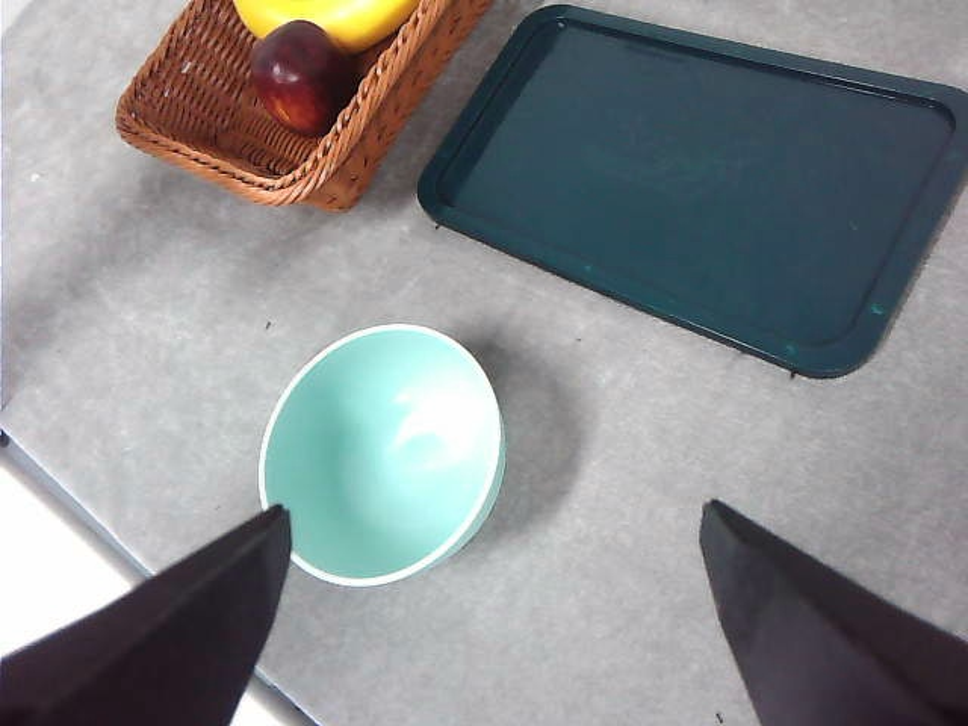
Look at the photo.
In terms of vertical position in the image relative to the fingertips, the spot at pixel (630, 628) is further down.
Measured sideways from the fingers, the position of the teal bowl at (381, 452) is 62 millimeters left.
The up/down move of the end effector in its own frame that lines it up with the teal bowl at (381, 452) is 106 millimeters down.
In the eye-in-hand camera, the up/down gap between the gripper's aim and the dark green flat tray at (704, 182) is 30 millimeters up.
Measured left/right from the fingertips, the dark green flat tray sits 109 millimeters right.
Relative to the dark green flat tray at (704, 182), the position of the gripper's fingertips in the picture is lower.
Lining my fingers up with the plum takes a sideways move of 117 millimeters left.
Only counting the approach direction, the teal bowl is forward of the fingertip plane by 218 millimeters.
